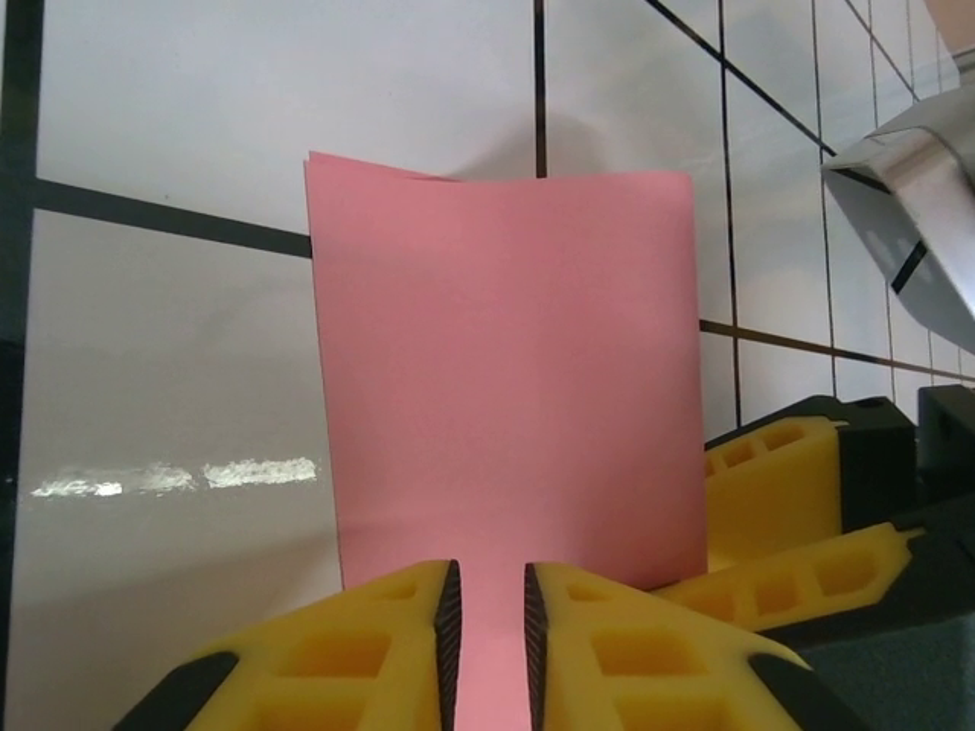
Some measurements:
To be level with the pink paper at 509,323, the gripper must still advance 0.05 m.
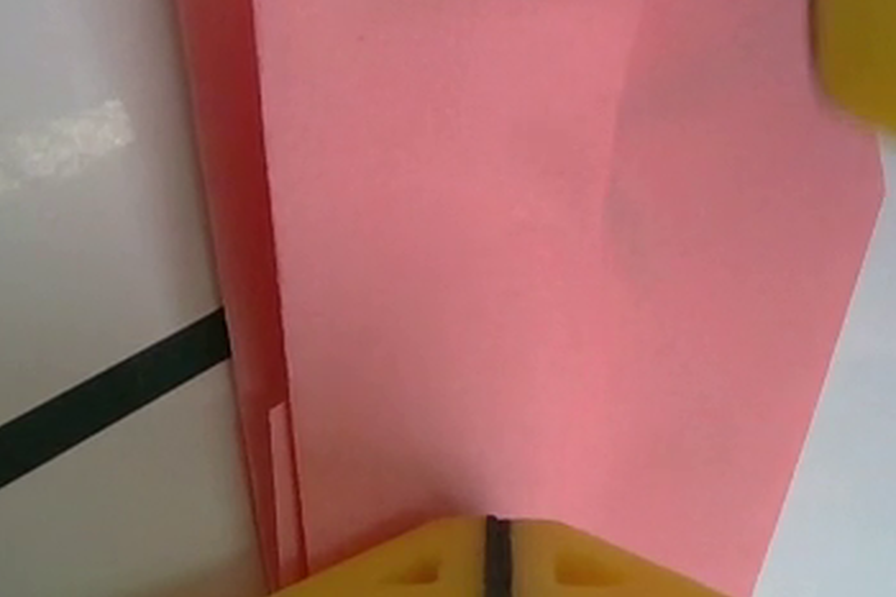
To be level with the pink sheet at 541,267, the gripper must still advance 0.02 m.
